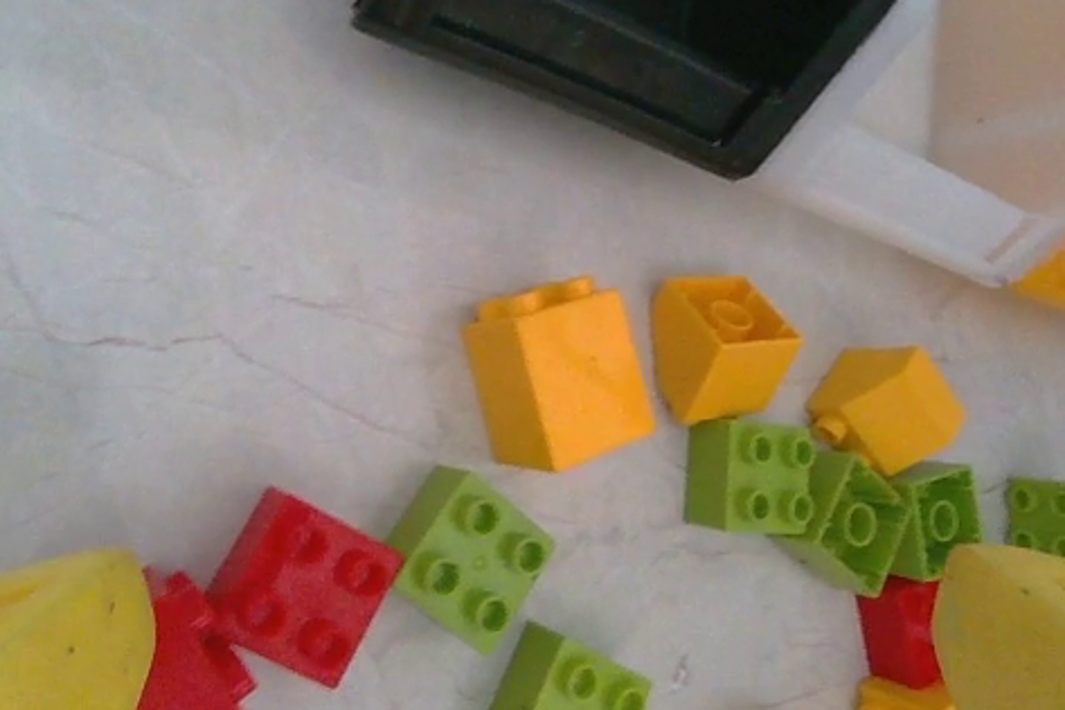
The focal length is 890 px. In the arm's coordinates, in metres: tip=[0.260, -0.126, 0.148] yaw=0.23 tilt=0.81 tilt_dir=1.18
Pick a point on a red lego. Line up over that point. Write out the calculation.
Red lego: pixel (300, 589)
Going straight down, the gripper lands at: (249, 503)
Error right in the image ≈ 0.009 m
Error up in the image ≈ -0.018 m
Image right, in the arm's axes = (cos(yaw), sin(yaw)) = (cos(0.23), sin(0.23)) = (0.974, 0.228)
Image up, in the arm's axes = (-sin(yaw), cos(yaw)) = (-0.228, 0.974)
Move = error right × image right + error up × image up = 0.009 × (0.974, 0.228) + (-0.018) × (-0.228, 0.974) = (0.013, -0.015) m
New position = tip + move = (0.260, -0.126) + (0.013, -0.015) = (0.273, -0.141) m
Distance to move = √(0.013² + (-0.015)²) = 0.01985 m
Lined up to begin with (within 0.02 m)? 0.01985 < 0.02, so yes
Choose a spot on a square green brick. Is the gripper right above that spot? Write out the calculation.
Square green brick: pixel (473, 551)
Going straight down, the gripper lands at: (249, 503)
Error right in the image ≈ 0.050 m
Error up in the image ≈ -0.013 m
Image right, in the arm's axes = (cos(yaw), sin(yaw)) = (cos(0.23), sin(0.23)) = (0.974, 0.228)
Image up, in the arm's axes = (-sin(yaw), cos(yaw)) = (-0.228, 0.974)
Move = error right × image right + error up × image up = 0.050 × (0.974, 0.228) + (-0.013) × (-0.228, 0.974) = (0.052, -0.001) m
New position = tip + move = (0.260, -0.126) + (0.052, -0.001) = (0.312, -0.127) m
Distance to move = √(0.052² + (-0.001)²) = 0.052 m
Lined up (within 0.02 m)? 0.052 ≥ 0.02, so no
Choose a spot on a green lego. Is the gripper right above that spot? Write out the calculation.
Green lego: pixel (750, 465)
Going straight down, the gripper lands at: (249, 503)
Error right in the image ≈ 0.137 m
Error up in the image ≈ 0.005 m
Image right, in the arm's axes = (cos(yaw), sin(yaw)) = (cos(0.23), sin(0.23)) = (0.974, 0.228)
Image up, in the arm's axes = (-sin(yaw), cos(yaw)) = (-0.228, 0.974)
Move = error right × image right + error up × image up = 0.137 × (0.974, 0.228) + 0.005 × (-0.228, 0.974) = (0.132, 0.036) m
New position = tip + move = (0.260, -0.126) + (0.132, 0.036) = (0.392, -0.090) m
Distance to move = √(0.132² + 0.036²) = 0.137 m
Lined up (within 0.02 m)? 0.137 ≥ 0.02, so no
